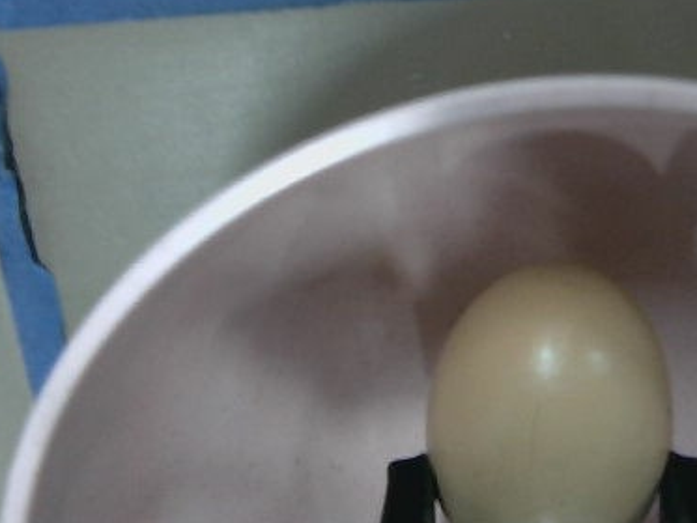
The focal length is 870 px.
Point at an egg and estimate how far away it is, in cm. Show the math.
Position in the image: (550, 404)
Opposite edges: (426, 424), (669, 424)
Size in the image = 669 - 426 = 243 px
Actual size: about 4.0 cm
Depth = focal length * actual size / size in the image = 870 * 4.0 / 243 = 14.3 cm
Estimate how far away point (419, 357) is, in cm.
16.8
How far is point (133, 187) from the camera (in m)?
0.166
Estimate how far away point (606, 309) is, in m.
0.141
